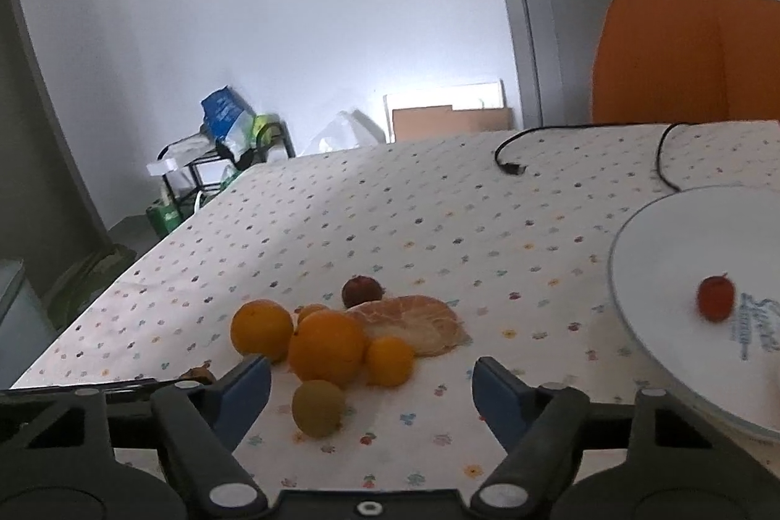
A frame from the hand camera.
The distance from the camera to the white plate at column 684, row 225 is 241 mm.
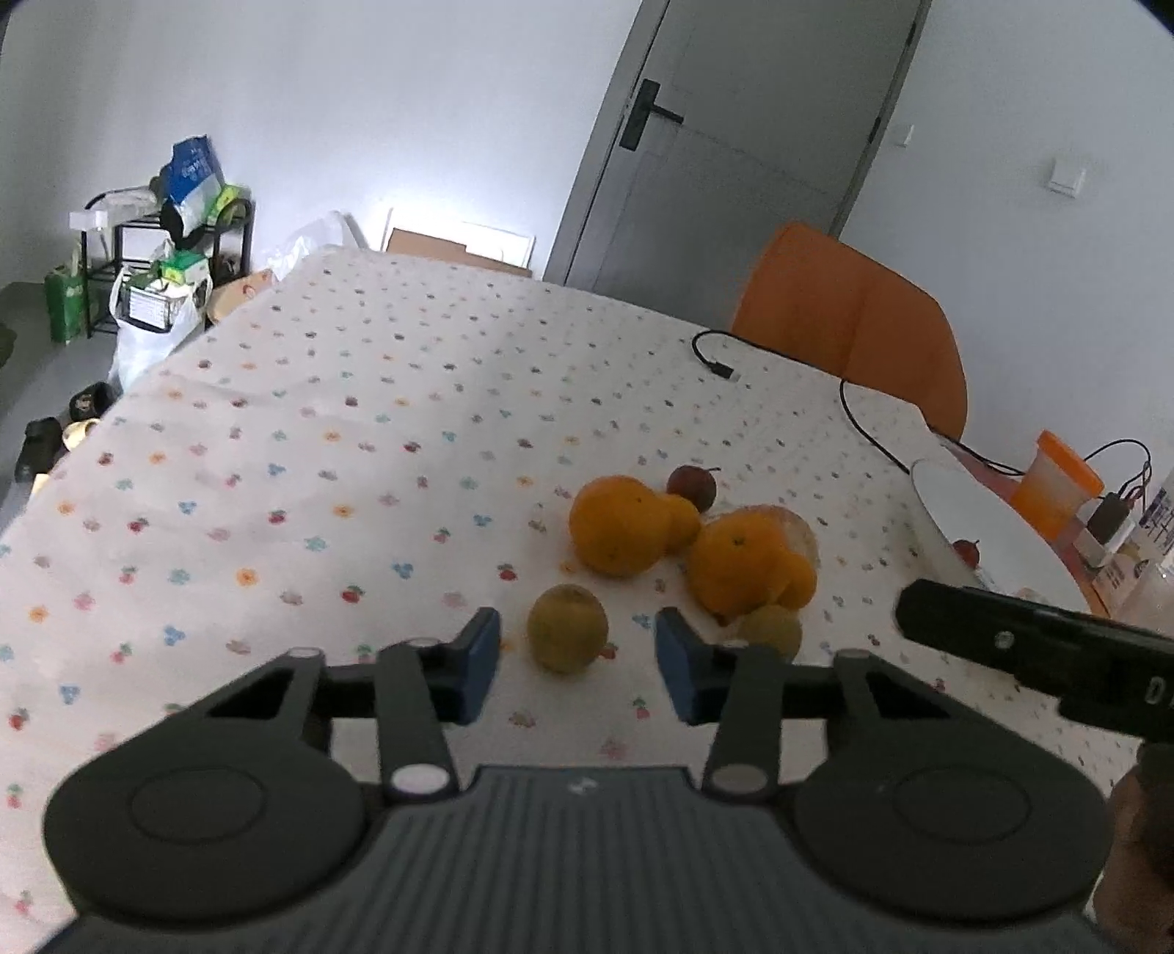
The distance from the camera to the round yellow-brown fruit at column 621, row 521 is 201 mm.
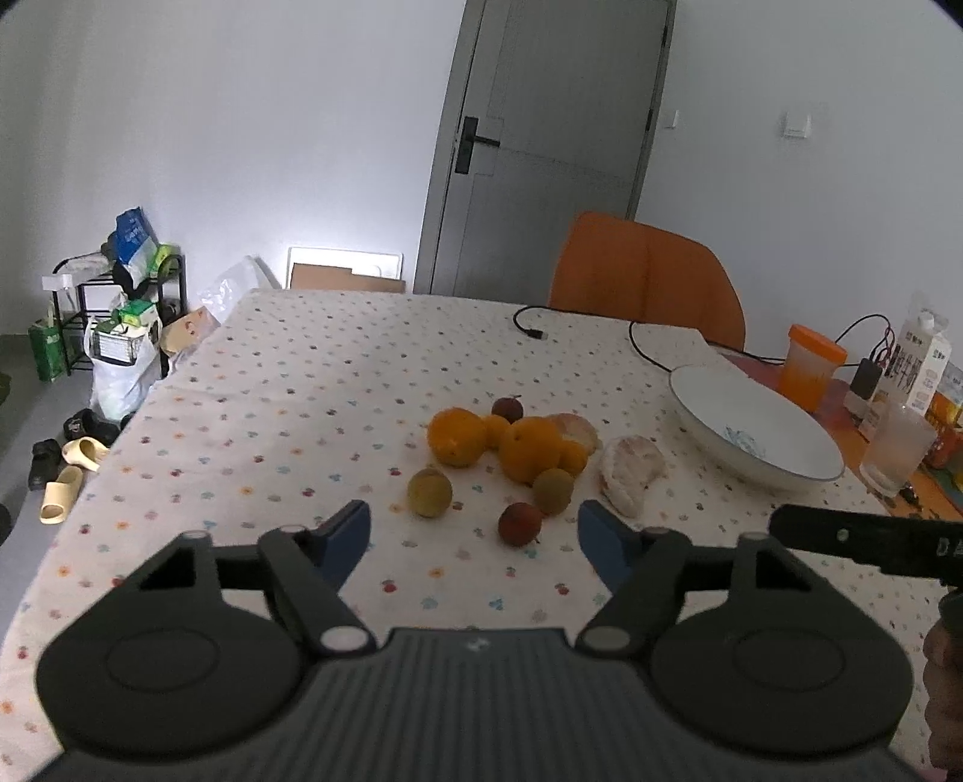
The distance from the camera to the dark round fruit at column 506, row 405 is 349 mm.
